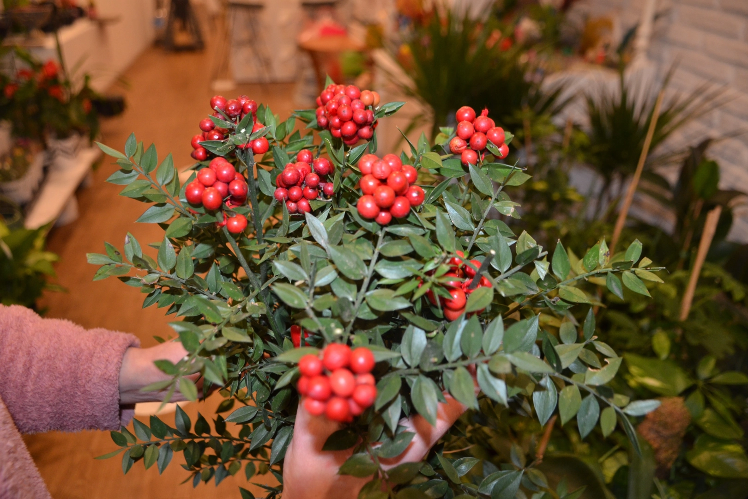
Out of the green leaf at column 545, row 399 and the red berry cluster at column 337, row 382, which is closer in? Weighing the green leaf at column 545, row 399 against the red berry cluster at column 337, row 382 for camera distance, the nearer is the red berry cluster.
How far would I have to move to get from the green leaf at column 545, row 399 to the red berry cluster at column 337, row 382 in a straight line? From the green leaf at column 545, row 399 to the red berry cluster at column 337, row 382 it is 0.238 metres.
0.041 metres wide hole, the red berry cluster at column 337, row 382 pass or not
Reply YES or NO. NO
